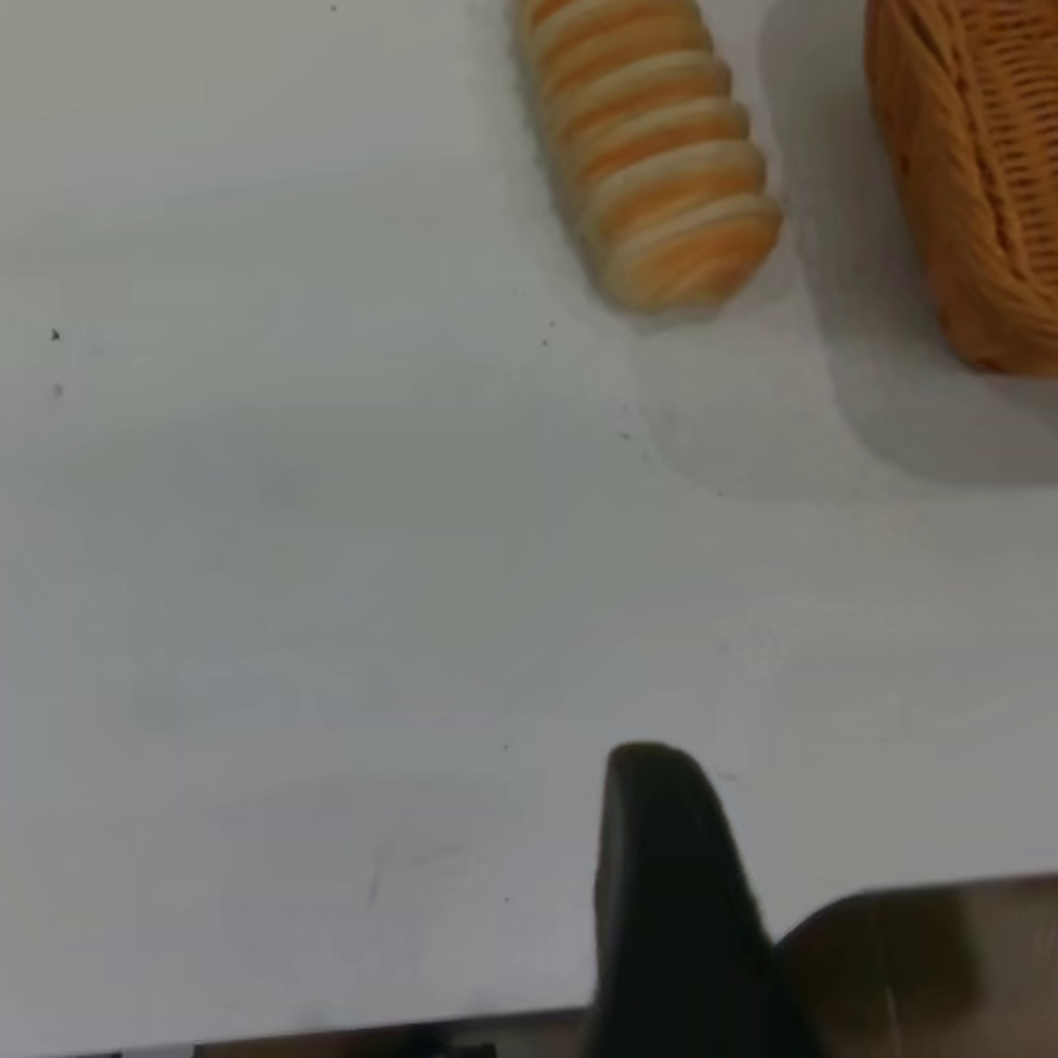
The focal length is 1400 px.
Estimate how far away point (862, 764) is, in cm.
42.7
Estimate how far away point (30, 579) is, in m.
0.45
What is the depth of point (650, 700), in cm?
43.4
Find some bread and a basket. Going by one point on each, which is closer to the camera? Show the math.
Bread: at (659, 167), depth ≈ 45.3 cm
Basket: at (988, 177), depth ≈ 39.1 cm
Compare the depths: 39.1 < 45.3
Closer: basket
